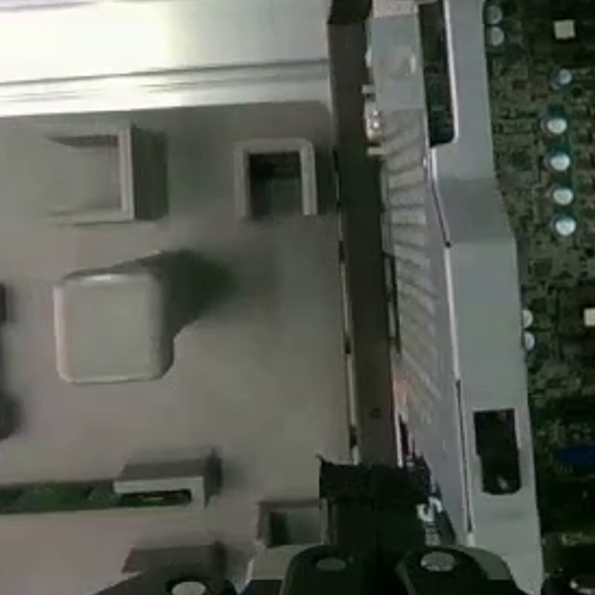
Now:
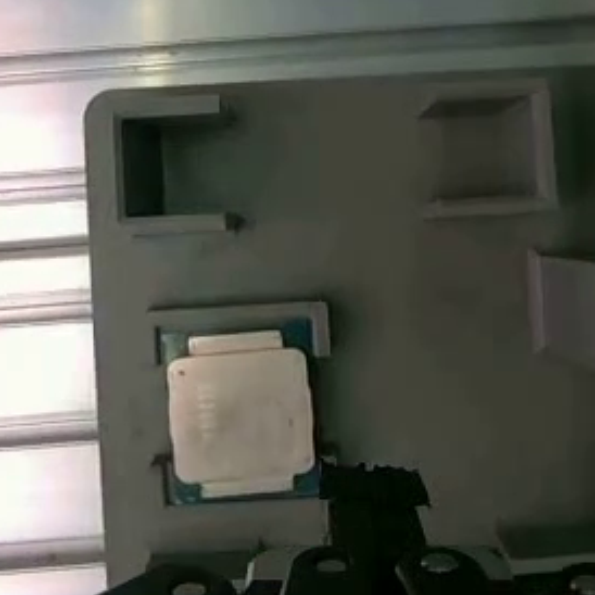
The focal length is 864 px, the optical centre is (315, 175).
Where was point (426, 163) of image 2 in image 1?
[77, 182]
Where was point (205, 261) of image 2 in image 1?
out of view
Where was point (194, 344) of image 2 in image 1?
out of view
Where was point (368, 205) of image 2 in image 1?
[32, 214]
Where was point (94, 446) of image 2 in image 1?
out of view
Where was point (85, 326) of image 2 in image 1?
out of view
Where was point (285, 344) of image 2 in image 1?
out of view
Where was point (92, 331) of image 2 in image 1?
out of view
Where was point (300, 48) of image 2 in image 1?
out of view
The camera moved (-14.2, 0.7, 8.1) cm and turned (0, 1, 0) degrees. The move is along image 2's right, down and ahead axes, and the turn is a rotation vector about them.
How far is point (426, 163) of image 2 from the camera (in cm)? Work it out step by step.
Same point in image 1: (77, 182)
Lens distortion: small
With the camera's turn undone = (77, 182) rotated by (0, -1, 0) degrees = (61, 182)
Shift in x = 61 - 426 = -365 px
Pixels from centre = 61 - 315 = -254 px
Depth = (focal length × move right - pixels from centre × move ahead) / shift = (864 × (-14.2) - (-254) × 8.1) / (-365) = (-12268.8 - (-2057.4)) / (-365) = -10211.4 / (-365) = 28.0 cm
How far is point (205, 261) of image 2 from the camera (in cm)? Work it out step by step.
Same point in image 1: out of view, so can't triangulate
Estimated depth ≈ 27.6 cm
